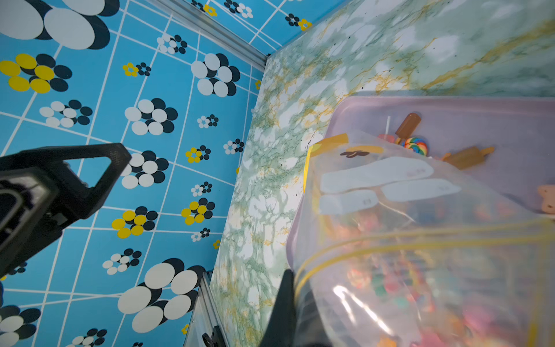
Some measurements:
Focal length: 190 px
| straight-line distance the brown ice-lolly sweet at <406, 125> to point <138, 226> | 689mm |
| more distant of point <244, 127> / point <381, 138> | Point <244, 127> |
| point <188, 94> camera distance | 593mm |
